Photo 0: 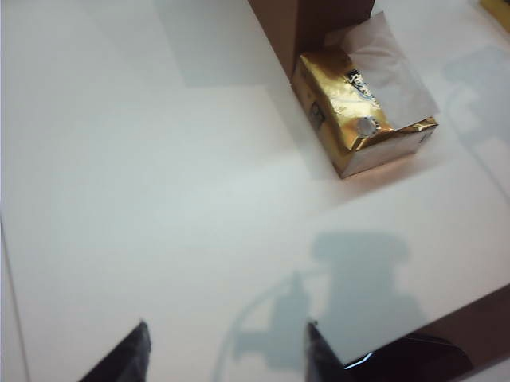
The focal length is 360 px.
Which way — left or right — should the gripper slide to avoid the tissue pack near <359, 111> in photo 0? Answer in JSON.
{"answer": "left"}

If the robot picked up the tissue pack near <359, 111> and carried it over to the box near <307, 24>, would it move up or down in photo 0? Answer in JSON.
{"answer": "up"}

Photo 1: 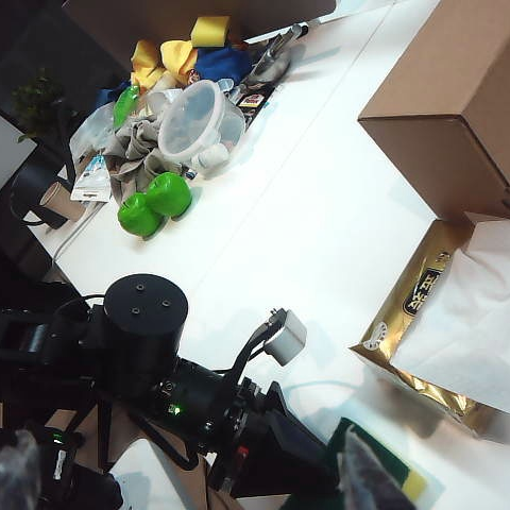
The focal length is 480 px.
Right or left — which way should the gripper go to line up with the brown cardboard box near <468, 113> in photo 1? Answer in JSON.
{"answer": "right"}

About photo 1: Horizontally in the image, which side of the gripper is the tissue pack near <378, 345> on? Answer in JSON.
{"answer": "right"}

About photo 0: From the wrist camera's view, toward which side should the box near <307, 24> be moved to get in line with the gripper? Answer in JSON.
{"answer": "left"}

